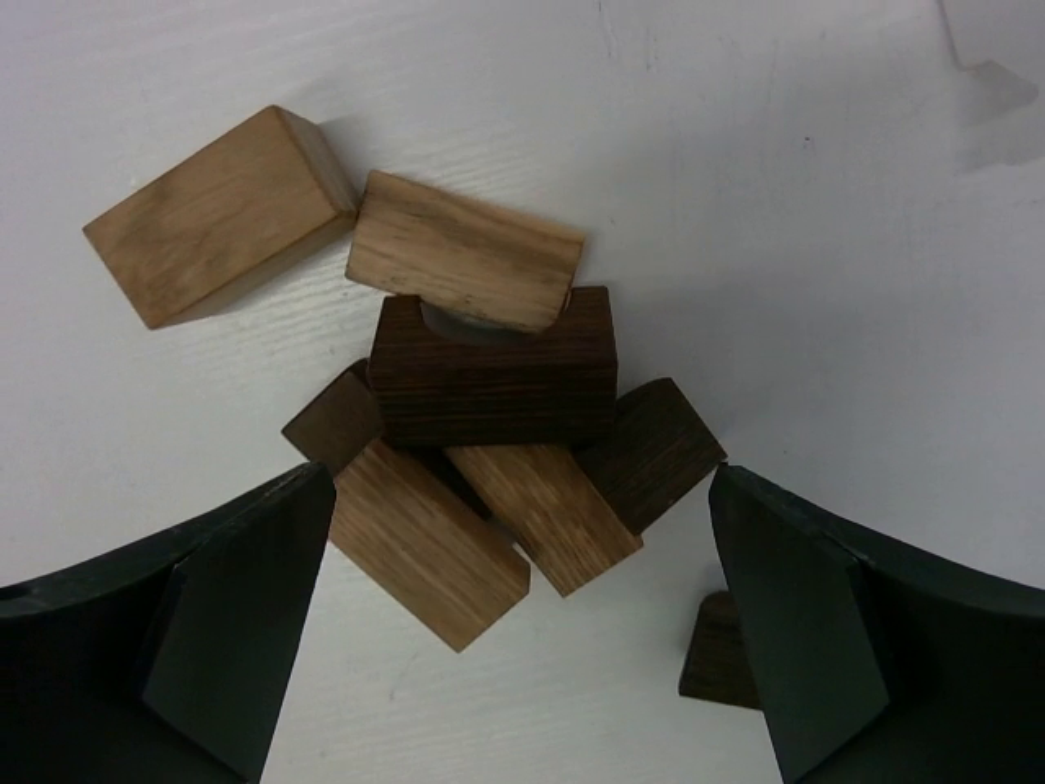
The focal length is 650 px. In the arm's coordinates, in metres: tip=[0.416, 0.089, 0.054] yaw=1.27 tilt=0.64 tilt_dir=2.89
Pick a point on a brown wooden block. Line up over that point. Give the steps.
Brown wooden block: pixel (658, 449)
Going straight down, the gripper lands at: (521, 451)
Gap right in the picture: about 0.037 m
Gap up in the picture: about -0.002 m
Picture right, in the arm's axes = (cos(yaw), sin(yaw)) = (cos(1.27), sin(1.27)) = (0.296, 0.955)
Picture up, in the arm's axes = (-sin(yaw), cos(yaw)) = (-0.955, 0.296)
Move = gap right * picture right + gap up * picture up = 0.037 * (0.296, 0.955) + (-0.002) * (-0.955, 0.296) = (0.013, 0.035) m
Goal = tip + move = (0.416, 0.089) + (0.013, 0.035) = (0.429, 0.124) m
Length of the move = sqrt(0.013^2 + 0.035^2) = 0.037 m
Lined up already (within 0.02 m)? 0.037 >= 0.02, so no
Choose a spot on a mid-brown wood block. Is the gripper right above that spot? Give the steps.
Mid-brown wood block: pixel (263, 196)
Going straight down, the gripper lands at: (521, 451)
Gap right in the picture: about -0.061 m
Gap up in the picture: about 0.066 m
Picture right, in the arm's axes = (cos(yaw), sin(yaw)) = (cos(1.27), sin(1.27)) = (0.296, 0.955)
Picture up, in the arm's axes = (-sin(yaw), cos(yaw)) = (-0.955, 0.296)
Move = gap right * picture right + gap up * picture up = -0.061 * (0.296, 0.955) + 0.066 * (-0.955, 0.296) = (-0.081, -0.039) m
Goal = tip + move = (0.416, 0.089) + (-0.081, -0.039) = (0.335, 0.050) m
Length of the move = sqrt((-0.081)^2 + (-0.039)^2) = 0.090 m
Lined up (within 0.02 m)? 0.090 >= 0.02, so no
